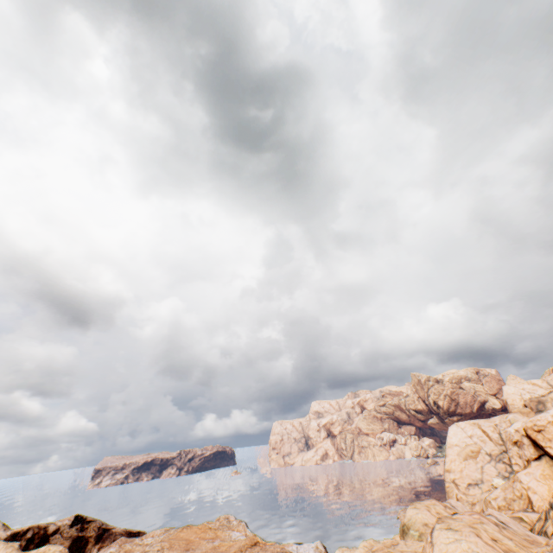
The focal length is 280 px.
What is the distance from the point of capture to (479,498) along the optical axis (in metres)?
67.2

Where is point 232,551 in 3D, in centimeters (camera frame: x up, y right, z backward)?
(-3331, -539, -3347)

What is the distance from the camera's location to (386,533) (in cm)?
6247

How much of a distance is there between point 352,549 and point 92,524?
203 feet

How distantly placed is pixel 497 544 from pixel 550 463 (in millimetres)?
54737

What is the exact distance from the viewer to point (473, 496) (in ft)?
233

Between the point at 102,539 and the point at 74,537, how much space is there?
22.4 ft

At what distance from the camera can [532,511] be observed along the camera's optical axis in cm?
4325

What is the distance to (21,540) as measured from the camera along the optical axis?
183 ft

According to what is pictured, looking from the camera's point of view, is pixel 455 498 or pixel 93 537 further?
pixel 455 498

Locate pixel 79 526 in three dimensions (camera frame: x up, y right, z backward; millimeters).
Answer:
(-58126, -45879, -64250)

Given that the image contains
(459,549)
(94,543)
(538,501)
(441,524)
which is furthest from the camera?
(94,543)

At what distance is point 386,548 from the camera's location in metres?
36.8

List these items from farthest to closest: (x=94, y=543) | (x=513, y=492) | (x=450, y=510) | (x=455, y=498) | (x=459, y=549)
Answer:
(x=455, y=498), (x=94, y=543), (x=513, y=492), (x=450, y=510), (x=459, y=549)

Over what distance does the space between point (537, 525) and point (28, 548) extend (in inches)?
3472

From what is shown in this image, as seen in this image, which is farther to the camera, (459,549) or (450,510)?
(450,510)

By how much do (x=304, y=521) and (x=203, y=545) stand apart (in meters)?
54.9

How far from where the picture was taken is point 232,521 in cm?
5656

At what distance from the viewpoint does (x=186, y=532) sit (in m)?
38.1

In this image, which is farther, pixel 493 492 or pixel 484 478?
pixel 484 478

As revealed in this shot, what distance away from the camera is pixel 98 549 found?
63.9 metres

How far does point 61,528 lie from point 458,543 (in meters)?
81.1

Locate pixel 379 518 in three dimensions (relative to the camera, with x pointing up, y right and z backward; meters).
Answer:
(-63.06, 26.86, -71.94)
